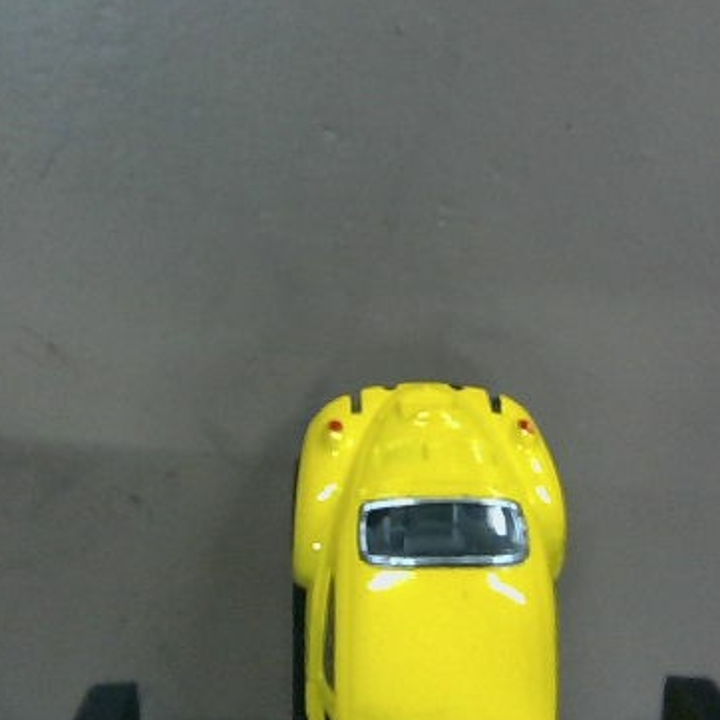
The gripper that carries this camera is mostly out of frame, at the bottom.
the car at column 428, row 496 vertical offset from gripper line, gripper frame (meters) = 0.040 up
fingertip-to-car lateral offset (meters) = 0.004 to the right
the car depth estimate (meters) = 0.149
